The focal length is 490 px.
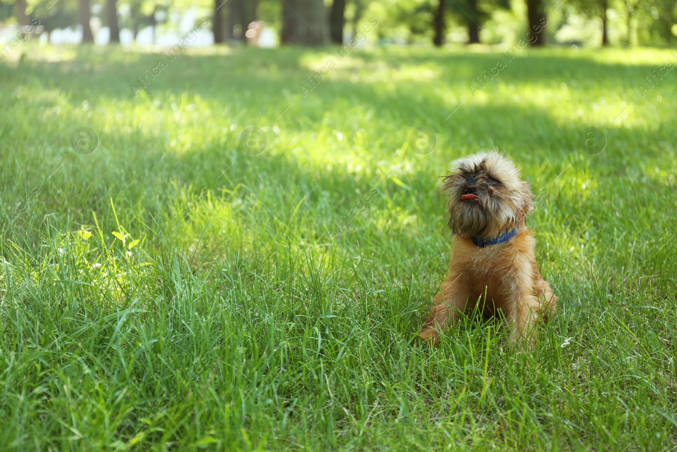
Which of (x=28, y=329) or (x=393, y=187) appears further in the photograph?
(x=393, y=187)

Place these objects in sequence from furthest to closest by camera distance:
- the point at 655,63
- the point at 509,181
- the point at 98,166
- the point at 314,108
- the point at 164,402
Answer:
the point at 655,63
the point at 314,108
the point at 98,166
the point at 509,181
the point at 164,402

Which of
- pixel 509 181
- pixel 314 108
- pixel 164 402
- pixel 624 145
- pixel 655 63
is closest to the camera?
pixel 164 402

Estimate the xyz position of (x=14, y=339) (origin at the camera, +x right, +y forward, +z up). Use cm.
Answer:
(-144, 219, -50)

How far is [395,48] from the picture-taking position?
16562mm

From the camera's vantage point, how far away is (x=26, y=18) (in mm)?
11195

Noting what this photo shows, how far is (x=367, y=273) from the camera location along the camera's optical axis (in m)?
3.16

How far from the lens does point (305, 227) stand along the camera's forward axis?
3621 millimetres

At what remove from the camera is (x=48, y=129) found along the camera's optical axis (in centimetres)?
514

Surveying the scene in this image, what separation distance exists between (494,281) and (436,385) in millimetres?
713

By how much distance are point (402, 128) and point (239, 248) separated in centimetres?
398

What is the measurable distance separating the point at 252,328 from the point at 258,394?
432 millimetres

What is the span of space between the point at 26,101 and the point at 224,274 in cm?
484

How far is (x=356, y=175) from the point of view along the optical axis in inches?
193

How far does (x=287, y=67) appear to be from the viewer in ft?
39.1

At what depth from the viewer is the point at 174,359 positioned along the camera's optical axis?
2.13 metres

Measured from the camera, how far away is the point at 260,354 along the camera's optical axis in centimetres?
236

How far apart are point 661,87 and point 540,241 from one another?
7127 mm

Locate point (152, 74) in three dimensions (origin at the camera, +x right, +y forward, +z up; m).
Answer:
(-3.61, 9.55, 2.94)

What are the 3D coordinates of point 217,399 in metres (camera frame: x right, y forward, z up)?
(-0.46, 1.88, -0.67)

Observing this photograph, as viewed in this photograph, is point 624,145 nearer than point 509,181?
No

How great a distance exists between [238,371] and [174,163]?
315cm

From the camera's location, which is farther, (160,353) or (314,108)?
(314,108)
